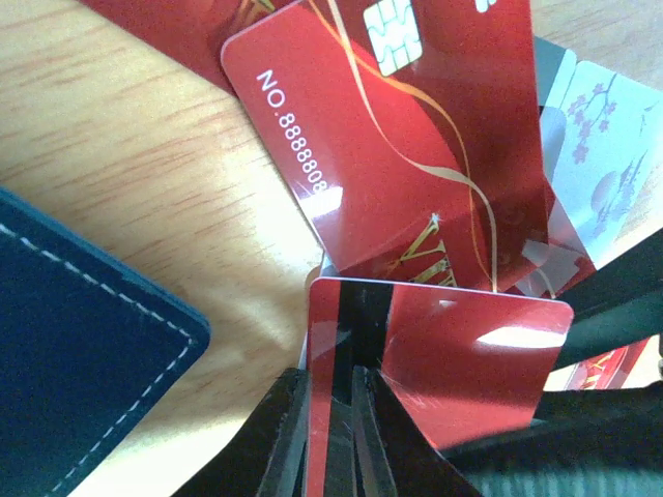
The distance separating the navy card holder @ (x=73, y=343) and the red credit card @ (x=456, y=353) is roughly 72 mm.
Measured from the camera, the point at (x=597, y=353) is 82 mm away.
From the camera's viewpoint, the closer of the white flowered card @ (x=611, y=167) and the red credit card @ (x=456, y=353) is the red credit card.
Looking through the camera, the navy card holder @ (x=73, y=343) is about 62 mm away.
The actual distance between the white flowered card @ (x=611, y=167) and the point at (x=498, y=373) is close to 73 mm.
In camera coordinates, the point at (x=579, y=431) has a depth of 64 mm.
In this image, the depth of the point at (x=498, y=373) is roughly 87 mm.
Of the point at (x=588, y=179) and the point at (x=175, y=169), the camera is closer to the point at (x=175, y=169).
